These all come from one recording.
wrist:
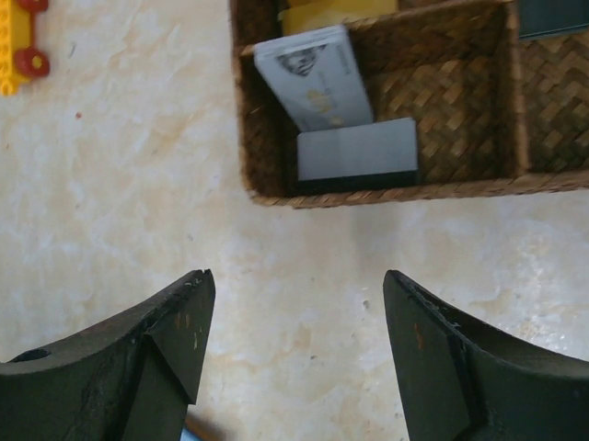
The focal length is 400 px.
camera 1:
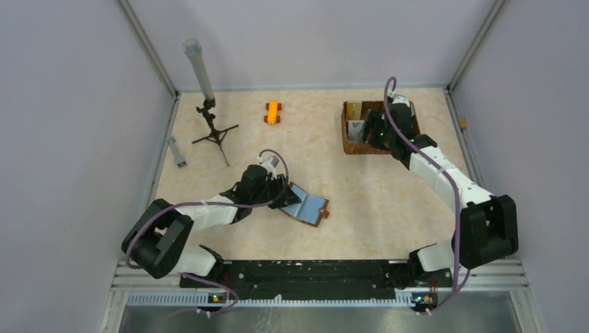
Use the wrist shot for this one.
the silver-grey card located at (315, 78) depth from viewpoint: 241 mm
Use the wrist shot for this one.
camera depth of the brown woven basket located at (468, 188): 200 mm
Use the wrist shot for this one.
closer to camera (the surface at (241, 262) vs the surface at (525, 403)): the surface at (525, 403)
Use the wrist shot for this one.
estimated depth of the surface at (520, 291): 257 mm
